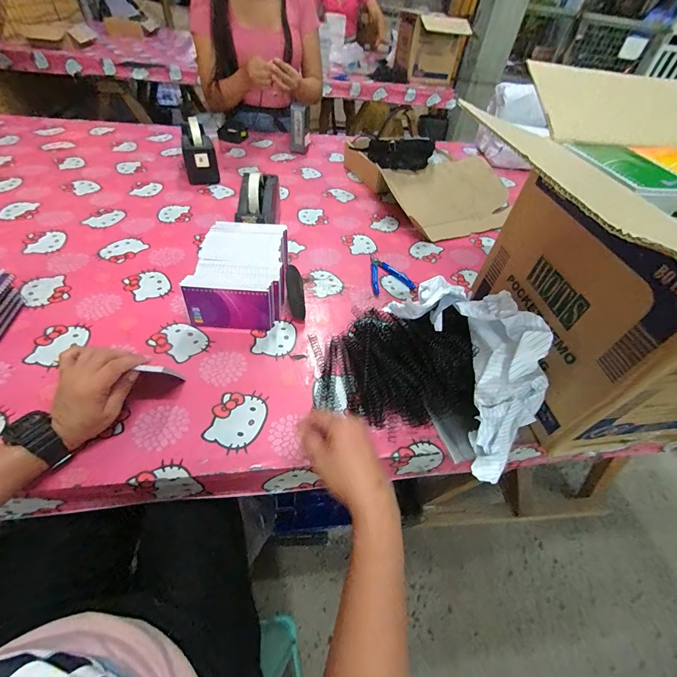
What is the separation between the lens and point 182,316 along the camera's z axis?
1.847 ft

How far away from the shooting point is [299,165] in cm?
101.4

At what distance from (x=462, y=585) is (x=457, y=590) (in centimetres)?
2.2

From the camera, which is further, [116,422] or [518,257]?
[518,257]

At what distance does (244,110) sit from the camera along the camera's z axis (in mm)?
1113

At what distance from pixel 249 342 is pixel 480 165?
0.84 m

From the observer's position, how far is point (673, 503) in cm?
113.9

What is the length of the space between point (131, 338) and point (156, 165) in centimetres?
64.1

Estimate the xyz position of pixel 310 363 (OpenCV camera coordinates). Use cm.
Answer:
(-4.4, 3.9, 52.0)

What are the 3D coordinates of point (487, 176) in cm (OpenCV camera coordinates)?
(41.5, -45.1, 92.4)

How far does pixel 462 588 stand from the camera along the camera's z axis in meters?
1.02

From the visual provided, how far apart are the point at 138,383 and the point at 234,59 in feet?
3.72

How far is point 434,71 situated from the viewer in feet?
6.63

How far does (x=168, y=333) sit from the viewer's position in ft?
1.75

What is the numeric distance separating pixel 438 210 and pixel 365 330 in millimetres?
525

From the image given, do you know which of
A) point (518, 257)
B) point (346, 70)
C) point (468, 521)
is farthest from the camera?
point (346, 70)

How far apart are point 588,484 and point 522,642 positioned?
0.49 m

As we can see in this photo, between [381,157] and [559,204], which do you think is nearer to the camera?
[559,204]

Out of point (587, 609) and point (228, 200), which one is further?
point (587, 609)

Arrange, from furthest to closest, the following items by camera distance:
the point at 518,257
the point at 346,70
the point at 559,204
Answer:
1. the point at 346,70
2. the point at 518,257
3. the point at 559,204

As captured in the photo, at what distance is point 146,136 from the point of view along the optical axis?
1.04m

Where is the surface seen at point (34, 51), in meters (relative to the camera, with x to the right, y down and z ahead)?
(-1.469, -1.387, 1.603)

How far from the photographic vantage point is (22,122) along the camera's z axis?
1032 mm
